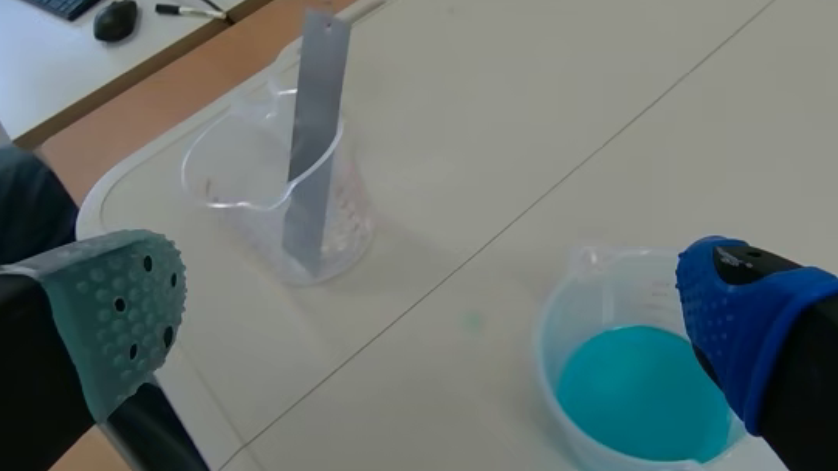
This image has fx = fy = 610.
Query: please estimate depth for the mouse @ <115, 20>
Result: Somewhere near 95 cm.
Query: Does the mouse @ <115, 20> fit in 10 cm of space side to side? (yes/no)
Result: Yes
